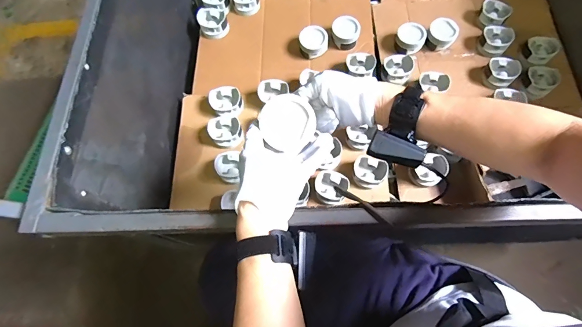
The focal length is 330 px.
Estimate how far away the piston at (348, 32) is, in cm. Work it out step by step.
Endpoints: (346, 15), (346, 50)
Real size ≈ 9.6 cm
Size in the image = 50 - 15 = 35 px
Depth = focal length · real size / size in the image = 330 · 9.6 / 35 = 90.5 cm
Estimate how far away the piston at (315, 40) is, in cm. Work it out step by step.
Endpoints: (312, 25), (312, 59)
Real size ≈ 9.1 cm
Size in the image = 59 - 25 = 34 px
Depth = focal length · real size / size in the image = 330 · 9.1 / 34 = 88.3 cm
